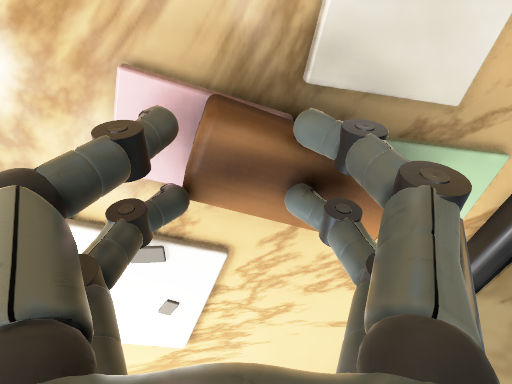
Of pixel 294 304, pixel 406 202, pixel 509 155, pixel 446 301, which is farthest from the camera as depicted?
pixel 294 304

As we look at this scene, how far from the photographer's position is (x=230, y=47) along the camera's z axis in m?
0.145

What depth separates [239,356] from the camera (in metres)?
0.329

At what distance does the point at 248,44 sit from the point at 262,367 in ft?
0.463

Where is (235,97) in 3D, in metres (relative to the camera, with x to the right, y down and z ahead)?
(-0.011, -0.050, 0.159)

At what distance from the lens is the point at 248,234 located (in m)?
0.220

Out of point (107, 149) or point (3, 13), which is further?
point (3, 13)

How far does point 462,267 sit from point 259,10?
0.129 metres

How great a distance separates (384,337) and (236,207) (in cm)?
11.5

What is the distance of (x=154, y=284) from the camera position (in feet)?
0.757

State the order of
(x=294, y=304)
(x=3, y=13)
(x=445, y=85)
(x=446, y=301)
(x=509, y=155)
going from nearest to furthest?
(x=446, y=301), (x=3, y=13), (x=445, y=85), (x=509, y=155), (x=294, y=304)

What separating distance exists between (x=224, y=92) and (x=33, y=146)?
10.9 centimetres

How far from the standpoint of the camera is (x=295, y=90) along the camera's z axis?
16.0cm

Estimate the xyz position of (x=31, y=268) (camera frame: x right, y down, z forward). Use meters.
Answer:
(-0.038, 0.013, 0.051)

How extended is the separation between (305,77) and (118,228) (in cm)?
11.1

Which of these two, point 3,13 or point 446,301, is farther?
point 3,13

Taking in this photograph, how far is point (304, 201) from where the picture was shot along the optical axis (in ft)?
0.443

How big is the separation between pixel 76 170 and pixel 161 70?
0.085 m

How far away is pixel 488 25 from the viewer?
0.142 metres

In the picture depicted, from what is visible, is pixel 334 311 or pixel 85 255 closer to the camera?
pixel 85 255

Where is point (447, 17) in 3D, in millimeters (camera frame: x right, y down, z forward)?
(88, -80, 139)

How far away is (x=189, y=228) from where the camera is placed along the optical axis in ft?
0.692

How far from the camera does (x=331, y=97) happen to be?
0.539 feet
